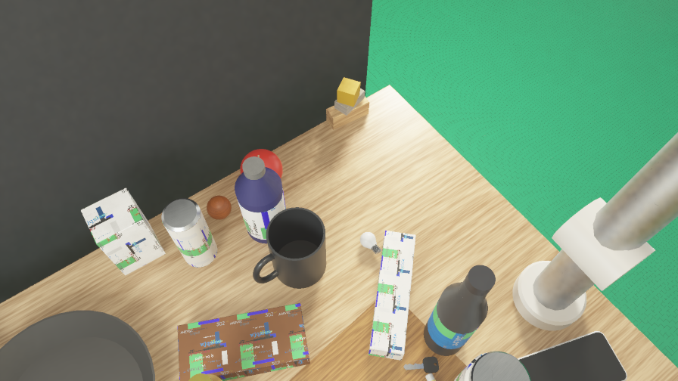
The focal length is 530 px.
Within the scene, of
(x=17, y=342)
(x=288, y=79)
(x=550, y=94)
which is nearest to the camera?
(x=17, y=342)

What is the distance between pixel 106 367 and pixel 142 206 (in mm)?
318

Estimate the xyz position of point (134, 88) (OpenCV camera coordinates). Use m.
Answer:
(-0.297, -0.148, 0.762)

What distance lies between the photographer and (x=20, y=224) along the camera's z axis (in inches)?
32.23

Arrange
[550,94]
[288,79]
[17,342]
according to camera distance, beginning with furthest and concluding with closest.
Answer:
[550,94] > [288,79] > [17,342]

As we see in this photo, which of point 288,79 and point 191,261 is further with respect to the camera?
point 288,79

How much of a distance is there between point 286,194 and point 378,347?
30.6cm

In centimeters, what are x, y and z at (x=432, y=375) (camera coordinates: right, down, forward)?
(13.1, 25.9, 73.6)

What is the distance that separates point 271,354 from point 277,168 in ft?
0.97

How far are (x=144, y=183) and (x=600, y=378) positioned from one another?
0.79m

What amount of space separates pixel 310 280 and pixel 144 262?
26.4 cm

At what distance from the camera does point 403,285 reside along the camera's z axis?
2.537 feet

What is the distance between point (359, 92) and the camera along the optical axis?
92.8 centimetres

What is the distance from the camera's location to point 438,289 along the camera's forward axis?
2.660 ft

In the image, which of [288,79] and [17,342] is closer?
[17,342]

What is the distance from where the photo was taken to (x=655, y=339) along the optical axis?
1.70m

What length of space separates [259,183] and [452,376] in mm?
385

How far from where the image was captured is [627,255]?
58.7 centimetres

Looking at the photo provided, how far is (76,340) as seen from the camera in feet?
2.50

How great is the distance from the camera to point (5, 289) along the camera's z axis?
0.91 m

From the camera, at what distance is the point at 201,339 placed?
731mm

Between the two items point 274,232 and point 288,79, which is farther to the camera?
point 288,79

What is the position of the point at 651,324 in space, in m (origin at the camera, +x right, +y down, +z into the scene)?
(1.028, 0.441, 1.727)
